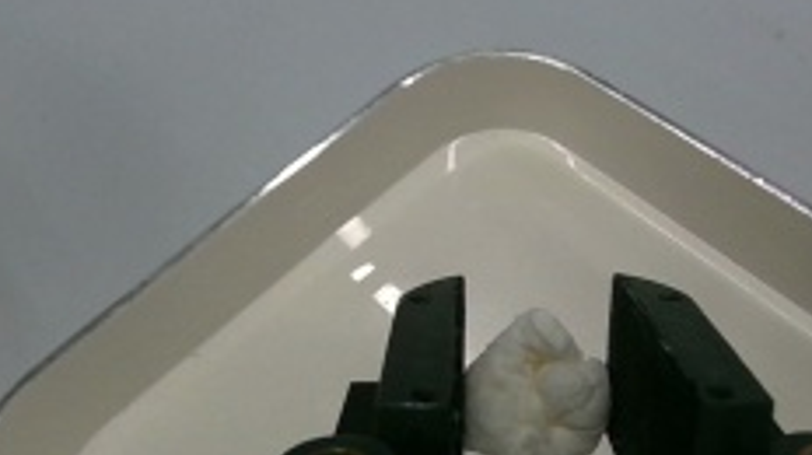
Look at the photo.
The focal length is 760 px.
in the photo, does the tray at (505, 176) have to go down or up to get to the cotton ball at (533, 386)?
down

Look at the cotton ball. Is the tray at (505, 176) closer to the camera than that, or farther?
farther

With the gripper fingers opening to 2.9 centimetres, is the cotton ball narrow enough to fit between them? Return a boolean.
true

